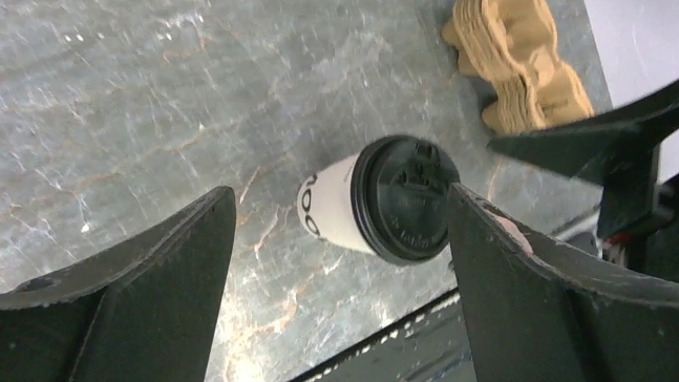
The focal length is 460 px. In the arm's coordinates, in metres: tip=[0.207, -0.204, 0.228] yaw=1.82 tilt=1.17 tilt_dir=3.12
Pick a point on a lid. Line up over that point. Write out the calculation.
Lid: pixel (407, 174)
Going straight down, the gripper lands at: (180, 219)
Offset right in the image ≈ 0.118 m
Offset up in the image ≈ 0.026 m
Image right, in the arm's axes = (cos(yaw), sin(yaw)) = (cos(1.82), sin(1.82)) = (-0.247, 0.969)
Image up, in the arm's axes = (-sin(yaw), cos(yaw)) = (-0.969, -0.247)
Move = offset right * image right + offset up * image up = 0.118 * (-0.247, 0.969) + 0.026 * (-0.969, -0.247) = (-0.054, 0.108) m
New position = tip + move = (0.207, -0.204) + (-0.054, 0.108) = (0.153, -0.096) m
Length of the move = sqrt((-0.054)^2 + 0.108^2) = 0.121 m
Already lined up (within 0.02 m)? 0.121 >= 0.02, so no
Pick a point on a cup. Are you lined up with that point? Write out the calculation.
Cup: pixel (373, 200)
Going straight down, the gripper lands at: (180, 219)
Offset right in the image ≈ 0.092 m
Offset up in the image ≈ 0.009 m
Image right, in the arm's axes = (cos(yaw), sin(yaw)) = (cos(1.82), sin(1.82)) = (-0.247, 0.969)
Image up, in the arm's axes = (-sin(yaw), cos(yaw)) = (-0.969, -0.247)
Move = offset right * image right + offset up * image up = 0.092 * (-0.247, 0.969) + 0.009 * (-0.969, -0.247) = (-0.031, 0.087) m
New position = tip + move = (0.207, -0.204) + (-0.031, 0.087) = (0.176, -0.117) m
Length of the move = sqrt((-0.031)^2 + 0.087^2) = 0.092 m
Lined up (within 0.02 m)? 0.092 >= 0.02, so no
